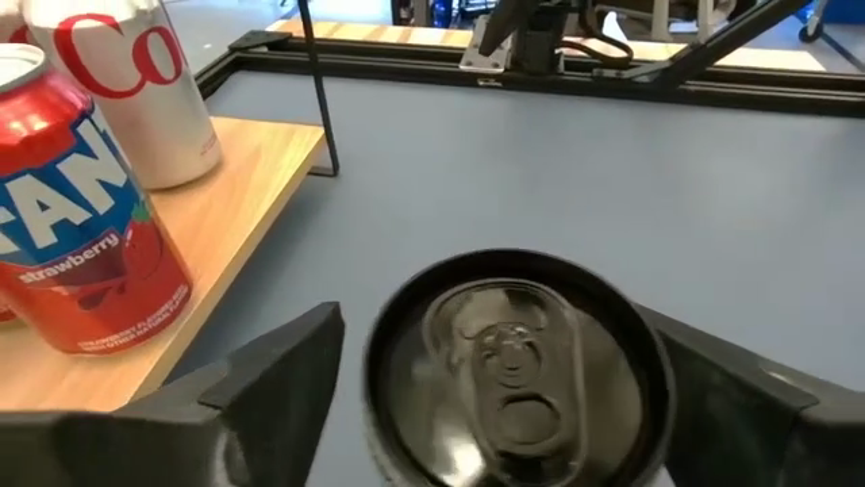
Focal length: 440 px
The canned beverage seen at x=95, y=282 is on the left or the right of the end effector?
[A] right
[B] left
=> [B]
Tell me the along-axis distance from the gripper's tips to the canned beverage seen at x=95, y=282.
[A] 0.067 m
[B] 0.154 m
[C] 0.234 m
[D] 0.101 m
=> [A]
